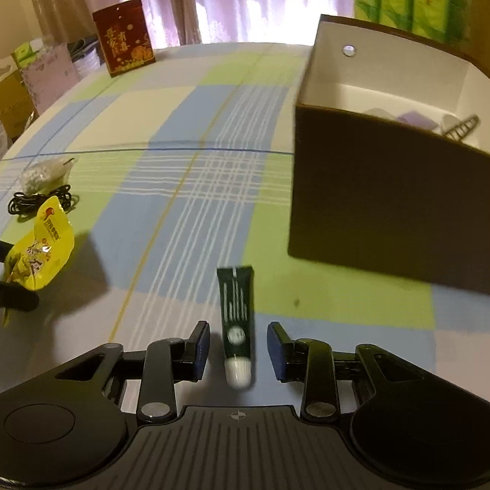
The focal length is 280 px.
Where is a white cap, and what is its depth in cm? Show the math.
Position in the image: (237, 366)
Endpoints: (225, 372), (251, 372)
Size in pixels = 251 - 225 = 26 px
Physical size ≈ 1.5 cm
Distance = focal length * physical size / size in pixels = 280 * 1.5 / 26 = 16.2 cm
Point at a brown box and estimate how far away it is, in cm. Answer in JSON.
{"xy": [396, 198], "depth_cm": 12.7}
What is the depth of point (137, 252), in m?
0.217
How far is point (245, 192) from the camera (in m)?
0.244
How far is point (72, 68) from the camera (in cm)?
98.5
